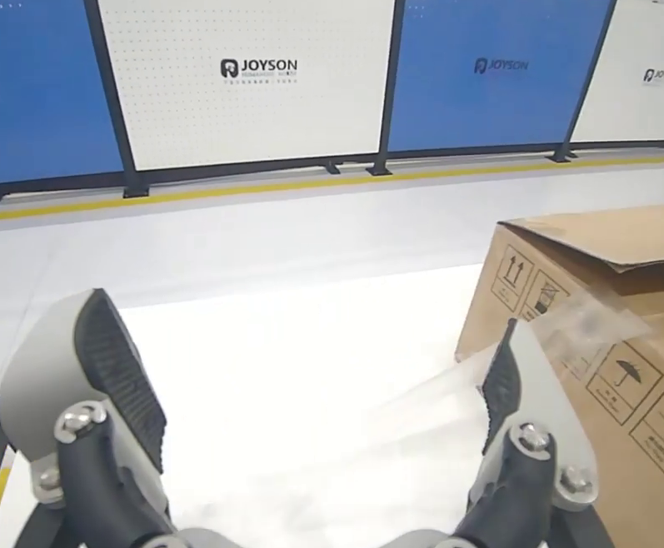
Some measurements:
Q1. From the camera, how far is point (145, 335)?
A1. 0.43 m

Q2. i need the depth for point (235, 182)
A2. 2.41 m

Q3. Point (573, 400) and point (386, 48): which one is nearer to the camera?
A3. point (573, 400)

